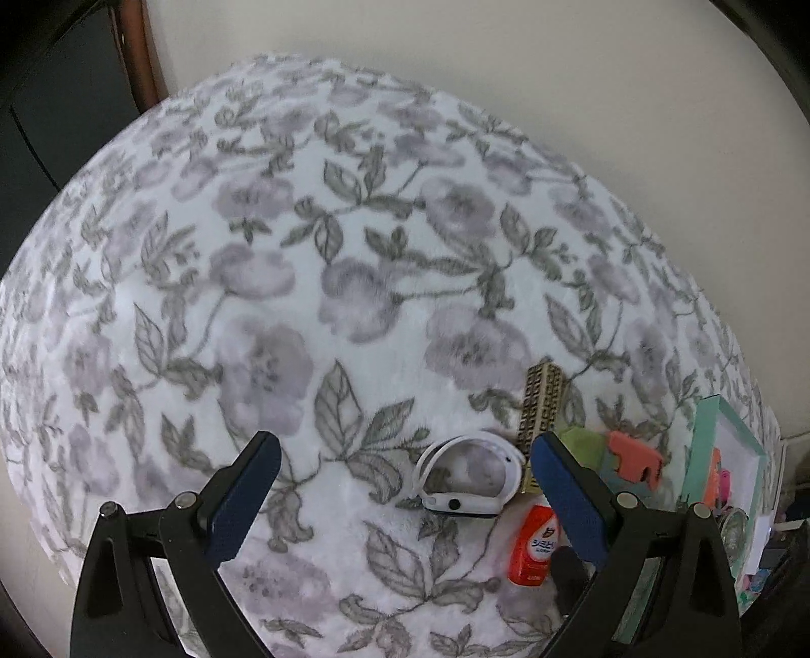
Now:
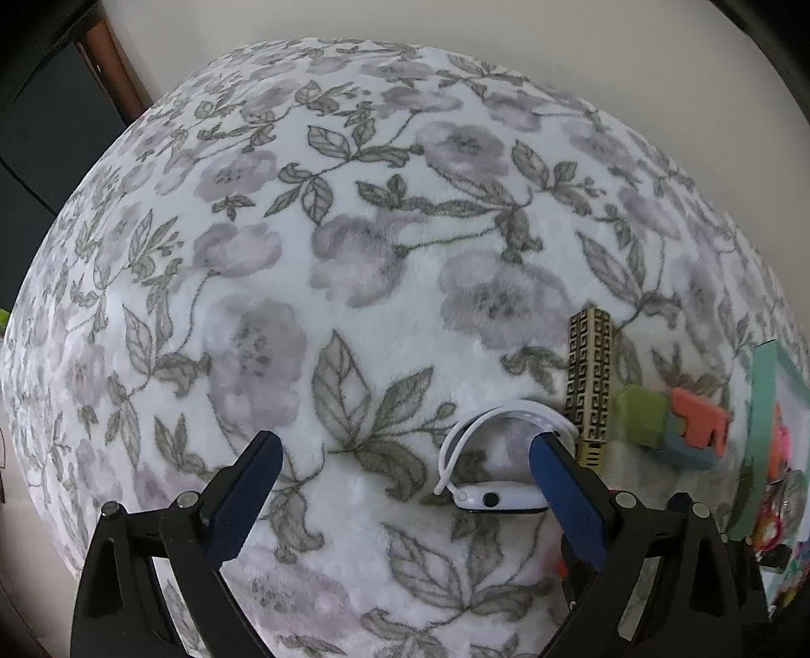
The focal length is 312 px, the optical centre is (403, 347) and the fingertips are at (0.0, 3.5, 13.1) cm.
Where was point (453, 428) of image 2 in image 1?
[428, 449]
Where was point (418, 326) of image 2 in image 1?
[406, 364]
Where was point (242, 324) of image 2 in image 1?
[257, 344]
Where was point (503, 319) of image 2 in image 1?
[474, 365]
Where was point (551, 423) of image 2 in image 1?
[504, 451]
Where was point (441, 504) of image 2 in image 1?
[412, 508]
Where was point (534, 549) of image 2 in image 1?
[485, 550]
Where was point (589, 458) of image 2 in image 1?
[532, 481]
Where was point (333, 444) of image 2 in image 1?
[328, 453]
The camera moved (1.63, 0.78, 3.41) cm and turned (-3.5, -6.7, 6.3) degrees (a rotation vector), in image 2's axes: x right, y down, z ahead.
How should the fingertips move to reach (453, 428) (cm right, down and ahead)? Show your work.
Match in image 1: (428, 449)
Lens distortion: small
Corrected for the turn = (428, 449) rotated by (3.5, 6.7, -6.3) degrees = (474, 425)
Parallax in x = 474 - 453 = 21 px
Pixels from centre = 474 - 403 = 71 px
Depth = (focal length * move right - pixels from centre * move ahead) / parallax = (312 * 1.63 - 71 * 3.41) / 21 = (508.56 - 242.11) / 21 = 266.45 / 21 = 12.7 cm
Right of the camera = (x - centre x) * depth / focal length = (453 - 403) * 12.7 / 312 = 2.0 cm
Down from the camera = (y - centre y) * depth / focal length = (428 - 347) * 12.7 / 312 = 3.3 cm
From the fingertips = (right, down, depth) - fingertips = (2.0, 3.3, 12.7) - (0.0, 3.5, 13.1) = (2.0, -0.2, -0.4) cm
Would the fingertips close on that exact spot? maybe
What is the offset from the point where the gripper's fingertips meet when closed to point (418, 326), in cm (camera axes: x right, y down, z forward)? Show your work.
Match in image 1: (406, 364)
Lens distortion: small
Corrected for the turn = (406, 364) rotated by (3.5, 6.7, -6.3) degrees = (443, 343)
Parallax in x = 443 - 418 = 25 px
Pixels from centre = 443 - 403 = 40 px
Depth = (focal length * move right - pixels from centre * move ahead) / parallax = (312 * 1.63 - 40 * 3.41) / 25 = (508.56 - 136.4) / 25 = 372.16 / 25 = 14.9 cm
Right of the camera = (x - centre x) * depth / focal length = (418 - 403) * 14.9 / 312 = 0.7 cm
Down from the camera = (y - centre y) * depth / focal length = (326 - 347) * 14.9 / 312 = -1.0 cm
From the fingertips = (right, down, depth) - fingertips = (0.7, -1.0, 14.9) - (0.0, 3.5, 13.1) = (0.7, -4.5, 1.8) cm
Would the fingertips close on that exact spot? no
